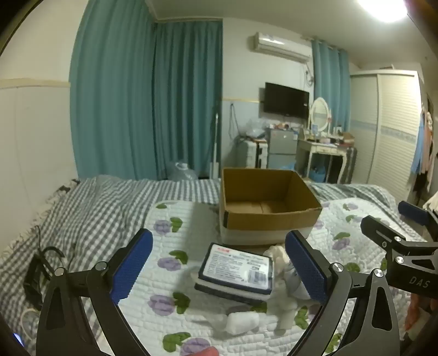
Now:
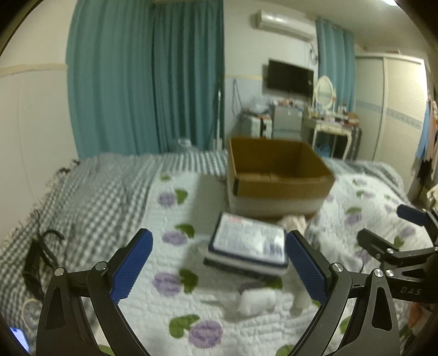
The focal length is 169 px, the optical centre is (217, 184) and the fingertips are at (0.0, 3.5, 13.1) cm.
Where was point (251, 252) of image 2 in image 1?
[237, 280]
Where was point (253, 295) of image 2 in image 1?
[238, 317]
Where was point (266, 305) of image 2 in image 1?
[250, 326]
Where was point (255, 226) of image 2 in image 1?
[241, 256]
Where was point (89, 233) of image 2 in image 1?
[89, 254]
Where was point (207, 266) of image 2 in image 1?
[197, 291]
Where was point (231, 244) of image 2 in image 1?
[219, 273]
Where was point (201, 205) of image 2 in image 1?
[194, 233]
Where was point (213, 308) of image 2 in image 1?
[203, 327]
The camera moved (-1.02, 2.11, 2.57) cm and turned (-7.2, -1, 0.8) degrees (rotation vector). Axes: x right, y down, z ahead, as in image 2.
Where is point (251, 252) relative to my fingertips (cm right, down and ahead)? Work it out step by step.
Same point in image 1: (237, 280)
Lens distortion: significant, but it mostly cancels in the depth
With the camera's turn undone = (237, 280) rotated by (7.2, 1, -0.8) degrees = (240, 254)
Parallax in x = 240 − 251 = -11 px
Pixels from centre = 240 − 217 = 23 px
Depth = (focal length × move right − pixels from centre × move ahead) ÷ parallax = (169 × (-1.02) − 23 × 2.57) ÷ (-11) = (-172.38 − 59.11) ÷ (-11) = -231.49 ÷ (-11) = 21.0 cm
Right of the camera ≈ 4.6 cm
Down from the camera ≈ 9.2 cm
Offset = (right, down, depth) − fingertips = (4.6, 9.2, 21.0) − (0.0, 3.5, 13.1) = (4.6, 5.7, 7.9) cm
Is that point where the fingertips would close? no
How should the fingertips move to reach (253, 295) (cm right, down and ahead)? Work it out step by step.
Same point in image 1: (238, 317)
Lens distortion: too large to triangulate
Depth by eye ≈ 17.9 cm
Right of the camera ≈ 4.7 cm
Down from the camera ≈ 14.3 cm
Offset = (right, down, depth) − fingertips = (4.7, 14.3, 17.9) − (0.0, 3.5, 13.1) = (4.7, 10.8, 4.8) cm
Is that point where the fingertips would close? no
